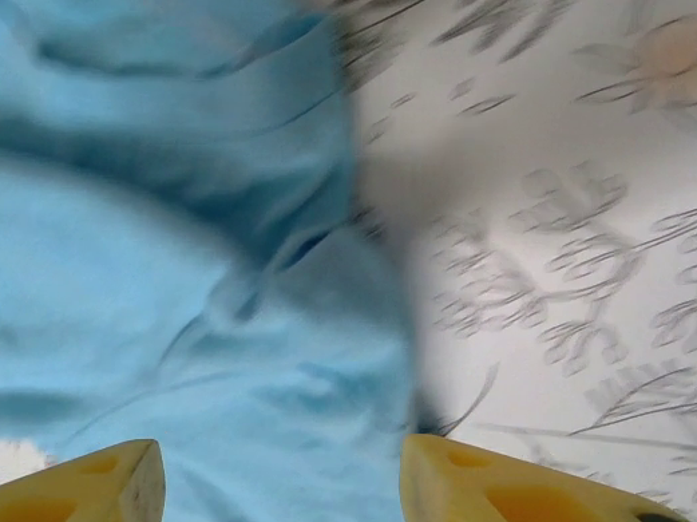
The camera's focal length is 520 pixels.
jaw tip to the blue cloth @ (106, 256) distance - 8.6 centimeters
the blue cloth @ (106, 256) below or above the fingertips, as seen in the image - above
